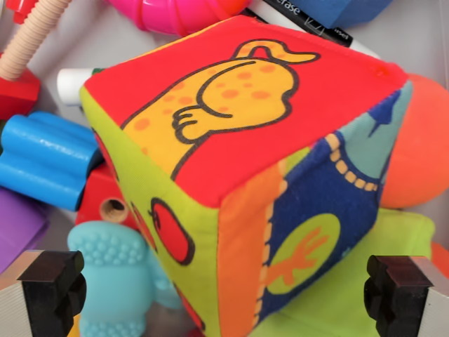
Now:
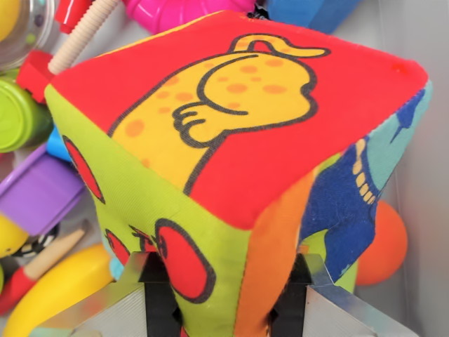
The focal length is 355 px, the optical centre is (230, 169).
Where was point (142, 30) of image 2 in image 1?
[122, 19]
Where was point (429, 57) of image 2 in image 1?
out of view
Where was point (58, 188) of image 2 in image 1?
[12, 229]
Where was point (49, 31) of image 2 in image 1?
[1, 21]
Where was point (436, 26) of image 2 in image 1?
out of view
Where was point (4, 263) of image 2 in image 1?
out of view
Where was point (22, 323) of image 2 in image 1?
out of view
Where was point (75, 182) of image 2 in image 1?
[36, 218]
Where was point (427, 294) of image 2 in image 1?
out of view
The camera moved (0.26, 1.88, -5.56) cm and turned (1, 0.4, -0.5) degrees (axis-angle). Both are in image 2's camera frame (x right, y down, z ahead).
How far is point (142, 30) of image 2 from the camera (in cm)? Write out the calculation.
Same point in image 1: (122, 19)
Lens distortion: small
With the camera's turn undone = (122, 19) rotated by (-1, -0.4, 0.5) degrees = (121, 25)
Disparity in x = 121 − 142 = -21 px
Pixels from centre = 121 − 230 = -109 px
Depth = (focal length × move right − pixels from centre × move ahead) ÷ disparity = (355 × 0.26 − (-109) × (-5.56)) ÷ (-21) = (92.3 − 606.04) ÷ (-21) = -513.74 ÷ (-21) = 24.5 cm
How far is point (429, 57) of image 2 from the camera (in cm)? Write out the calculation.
Same point in image 1: out of view, so can't triangulate
Depth ≈ 17.9 cm
